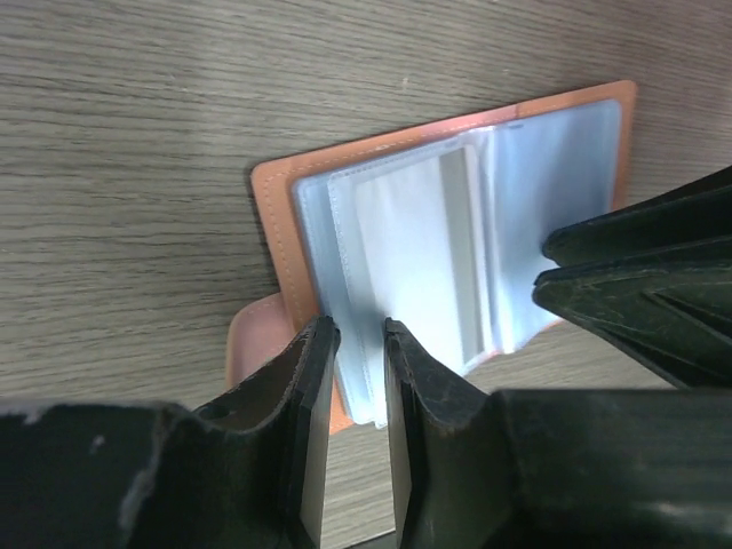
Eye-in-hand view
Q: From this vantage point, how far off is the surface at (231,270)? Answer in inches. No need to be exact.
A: 5 in or so.
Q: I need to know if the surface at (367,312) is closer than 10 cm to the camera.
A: no
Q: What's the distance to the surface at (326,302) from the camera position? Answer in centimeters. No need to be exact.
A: Estimated at 15 cm.
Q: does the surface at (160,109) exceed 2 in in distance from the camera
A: yes
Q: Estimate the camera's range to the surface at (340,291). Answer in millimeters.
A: Depth: 152 mm.
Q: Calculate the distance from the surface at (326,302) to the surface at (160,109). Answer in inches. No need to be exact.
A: The distance is about 3 in.
